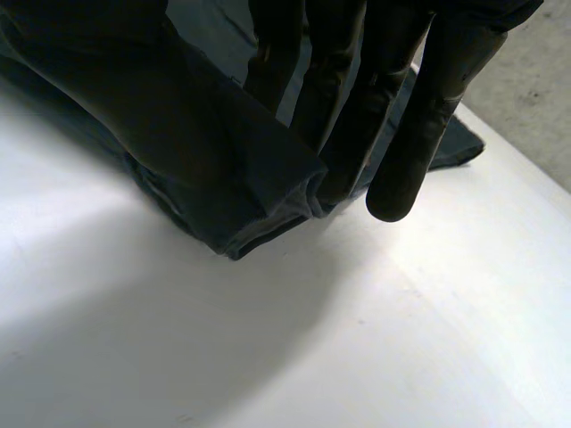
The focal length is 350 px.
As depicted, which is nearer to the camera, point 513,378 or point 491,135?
point 513,378

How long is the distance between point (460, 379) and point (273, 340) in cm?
9.7

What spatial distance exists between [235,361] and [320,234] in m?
0.083

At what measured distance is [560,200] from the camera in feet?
1.739

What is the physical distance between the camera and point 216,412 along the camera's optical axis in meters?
0.111

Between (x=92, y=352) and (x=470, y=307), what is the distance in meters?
0.195

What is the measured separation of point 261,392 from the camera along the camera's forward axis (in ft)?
0.398

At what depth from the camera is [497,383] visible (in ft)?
0.570

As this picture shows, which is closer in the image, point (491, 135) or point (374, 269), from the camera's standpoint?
point (374, 269)

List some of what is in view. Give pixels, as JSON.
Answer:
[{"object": "folded hem", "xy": [233, 197]}]

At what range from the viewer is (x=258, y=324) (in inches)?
5.46

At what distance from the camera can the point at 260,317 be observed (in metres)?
0.141

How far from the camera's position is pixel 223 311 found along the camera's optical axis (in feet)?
0.446

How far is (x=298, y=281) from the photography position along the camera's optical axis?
16.1 centimetres

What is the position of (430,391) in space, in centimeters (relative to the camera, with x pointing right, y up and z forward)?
(6.5, -7.9, 15.2)

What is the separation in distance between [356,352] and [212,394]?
0.064 metres

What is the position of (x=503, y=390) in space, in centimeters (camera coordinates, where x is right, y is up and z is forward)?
(11.0, -8.9, 17.3)

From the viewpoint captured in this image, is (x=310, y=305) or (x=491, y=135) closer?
(x=310, y=305)
